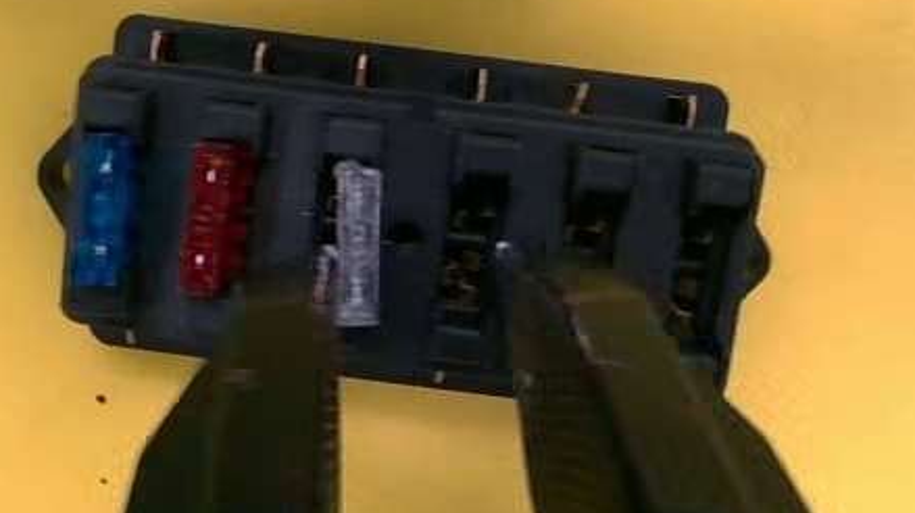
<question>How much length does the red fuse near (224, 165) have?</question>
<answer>Along its longest axis, the red fuse near (224, 165) measures 2.0 cm.</answer>
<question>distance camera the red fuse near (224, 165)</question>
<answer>From the viewpoint of this photo, the red fuse near (224, 165) is 10.3 cm away.</answer>
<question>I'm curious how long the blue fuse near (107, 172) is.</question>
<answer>Based on the photo, the length of the blue fuse near (107, 172) is estimated at 1.9 cm.</answer>
